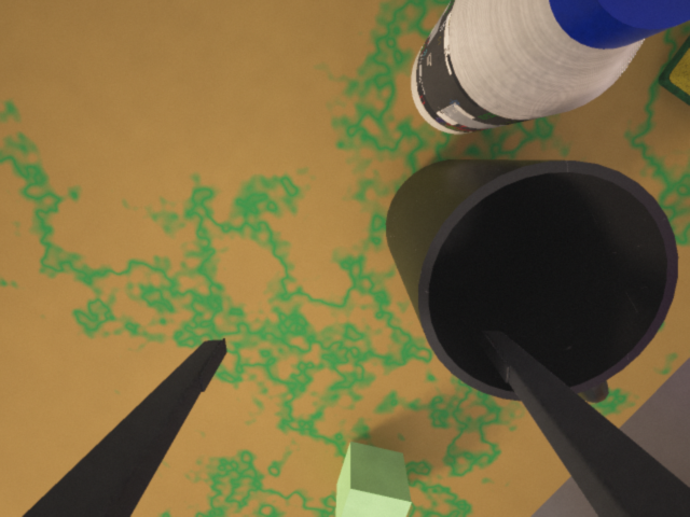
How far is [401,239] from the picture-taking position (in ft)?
0.475

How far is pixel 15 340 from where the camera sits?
229 mm

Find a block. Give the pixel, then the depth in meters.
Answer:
(372, 484), 0.216 meters

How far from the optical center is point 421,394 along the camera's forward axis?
234mm

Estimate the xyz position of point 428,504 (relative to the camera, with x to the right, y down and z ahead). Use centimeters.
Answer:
(5.9, 17.3, 25.7)

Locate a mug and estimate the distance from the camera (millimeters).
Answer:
(534, 266), 174 millimeters

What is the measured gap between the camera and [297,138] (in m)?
0.194

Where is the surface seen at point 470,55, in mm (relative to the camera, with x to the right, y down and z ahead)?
(35, -57, 103)

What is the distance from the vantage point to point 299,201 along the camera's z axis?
203 millimetres

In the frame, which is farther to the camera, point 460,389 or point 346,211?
point 460,389

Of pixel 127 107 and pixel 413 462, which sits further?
pixel 413 462

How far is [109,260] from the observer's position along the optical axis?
0.214 metres

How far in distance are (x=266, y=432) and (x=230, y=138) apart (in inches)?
7.32

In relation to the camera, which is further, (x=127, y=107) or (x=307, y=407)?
(x=307, y=407)

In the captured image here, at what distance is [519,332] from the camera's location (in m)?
0.149

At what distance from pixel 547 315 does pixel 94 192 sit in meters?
0.235

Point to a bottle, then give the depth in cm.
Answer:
(529, 57), 9.1 cm

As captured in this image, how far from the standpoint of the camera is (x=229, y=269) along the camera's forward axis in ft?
0.702

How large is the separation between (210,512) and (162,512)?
0.035 m
